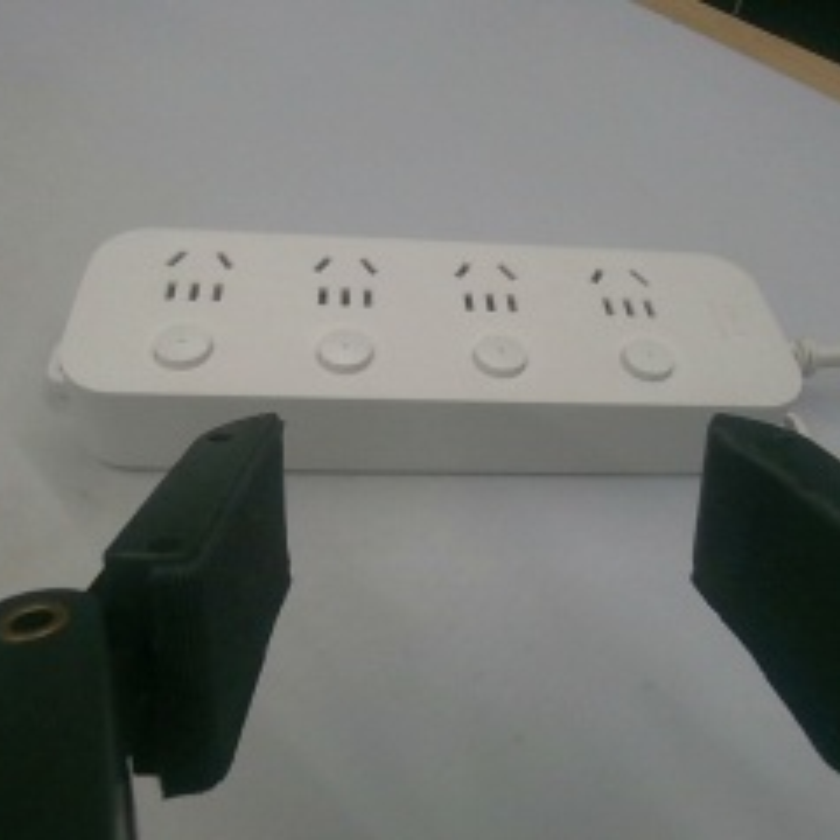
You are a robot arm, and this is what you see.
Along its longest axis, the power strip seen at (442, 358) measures 19.9 cm.
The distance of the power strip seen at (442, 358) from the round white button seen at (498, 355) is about 1.5 cm.
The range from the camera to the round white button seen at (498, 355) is 20.4 cm.
